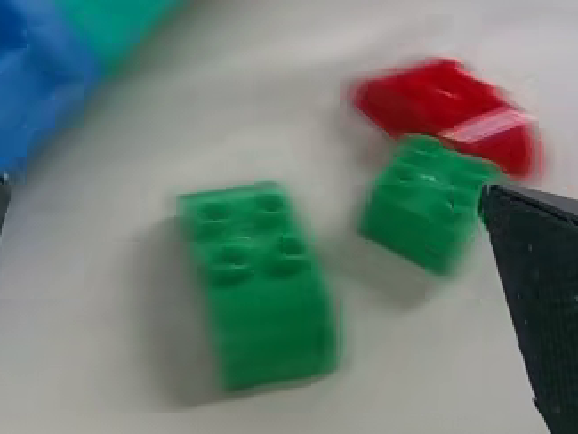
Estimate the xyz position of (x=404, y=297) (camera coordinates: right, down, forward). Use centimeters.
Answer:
(3.2, 2.3, 20.7)

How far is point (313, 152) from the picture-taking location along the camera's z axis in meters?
0.25

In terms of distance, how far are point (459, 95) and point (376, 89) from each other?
0.093 feet

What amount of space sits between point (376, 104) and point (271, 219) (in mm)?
83

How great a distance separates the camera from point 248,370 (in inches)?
6.94

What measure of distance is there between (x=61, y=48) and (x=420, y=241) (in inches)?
4.78

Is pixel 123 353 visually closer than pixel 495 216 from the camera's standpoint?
No

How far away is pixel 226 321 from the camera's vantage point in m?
0.17

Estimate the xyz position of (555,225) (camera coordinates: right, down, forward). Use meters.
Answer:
(0.032, 0.001, 0.090)

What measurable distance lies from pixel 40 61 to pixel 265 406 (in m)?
0.12

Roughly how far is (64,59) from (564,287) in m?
0.16

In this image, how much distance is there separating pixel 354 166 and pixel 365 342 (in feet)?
0.23

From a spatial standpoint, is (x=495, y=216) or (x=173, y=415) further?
(x=173, y=415)

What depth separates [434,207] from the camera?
207 millimetres

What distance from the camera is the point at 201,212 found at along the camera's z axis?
194mm

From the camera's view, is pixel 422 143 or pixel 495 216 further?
pixel 422 143

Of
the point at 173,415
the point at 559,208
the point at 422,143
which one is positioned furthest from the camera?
the point at 422,143

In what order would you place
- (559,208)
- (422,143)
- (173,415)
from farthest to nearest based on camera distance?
(422,143)
(173,415)
(559,208)

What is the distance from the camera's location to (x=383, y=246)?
21.9 cm

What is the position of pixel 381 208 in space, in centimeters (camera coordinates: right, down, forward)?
(2.7, -0.3, 21.1)

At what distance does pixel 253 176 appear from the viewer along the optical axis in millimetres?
235

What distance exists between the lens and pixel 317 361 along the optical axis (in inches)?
7.10

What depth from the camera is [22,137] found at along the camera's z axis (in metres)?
0.19
